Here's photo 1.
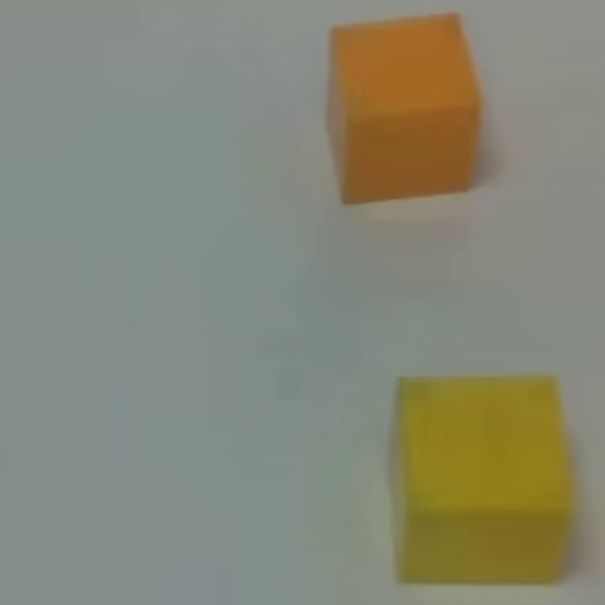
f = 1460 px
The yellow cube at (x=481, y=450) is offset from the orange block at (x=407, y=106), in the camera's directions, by 2 mm to the right, 95 mm down and 72 mm back.
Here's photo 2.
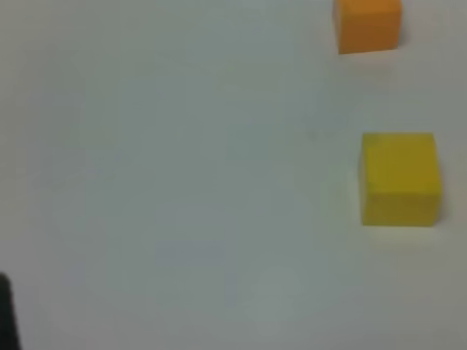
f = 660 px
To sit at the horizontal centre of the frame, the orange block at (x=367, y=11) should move left.
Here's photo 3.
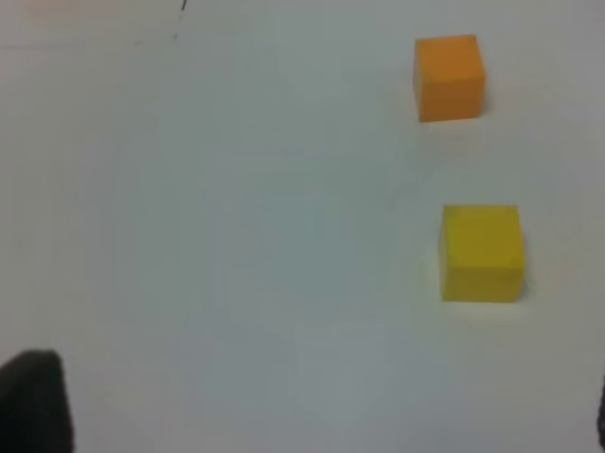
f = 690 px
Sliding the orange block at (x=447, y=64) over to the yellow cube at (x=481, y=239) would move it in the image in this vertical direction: down.
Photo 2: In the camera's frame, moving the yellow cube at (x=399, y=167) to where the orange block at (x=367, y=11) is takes 1 mm to the left, 95 mm up and 73 mm forward.
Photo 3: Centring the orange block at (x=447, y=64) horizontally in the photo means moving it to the left.
